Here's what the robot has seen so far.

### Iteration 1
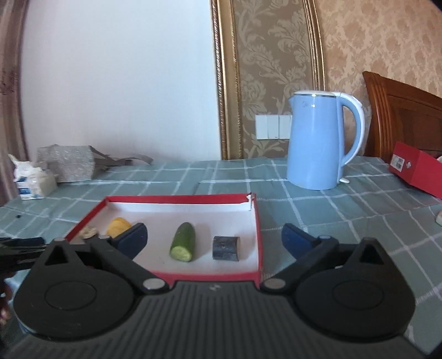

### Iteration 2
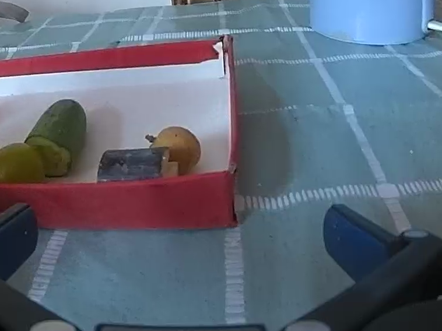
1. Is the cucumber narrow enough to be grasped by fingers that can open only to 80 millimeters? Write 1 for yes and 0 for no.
1
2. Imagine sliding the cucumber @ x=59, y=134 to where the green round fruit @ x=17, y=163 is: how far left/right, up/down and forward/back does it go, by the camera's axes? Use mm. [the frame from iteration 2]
18 millimeters to the left, 15 millimeters down and 26 millimeters back
